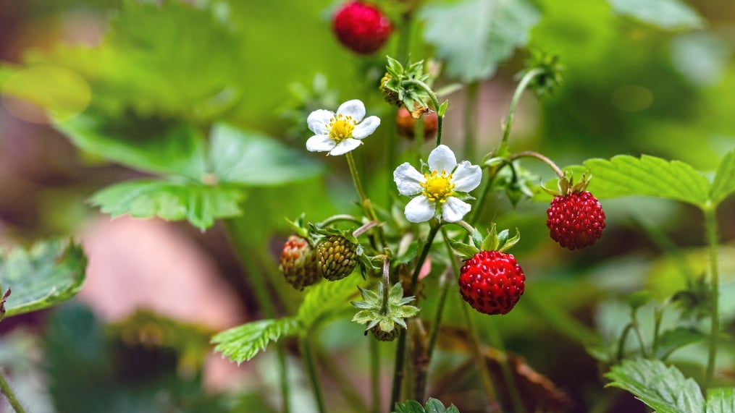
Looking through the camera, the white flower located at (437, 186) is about 17.3 cm away.
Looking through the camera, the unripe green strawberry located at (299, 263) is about 18.7 cm away.
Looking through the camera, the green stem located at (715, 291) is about 19.7 cm away.
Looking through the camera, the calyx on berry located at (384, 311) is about 17.1 cm away.
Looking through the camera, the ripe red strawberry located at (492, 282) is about 16.8 cm away.
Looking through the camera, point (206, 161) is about 25.8 cm away.
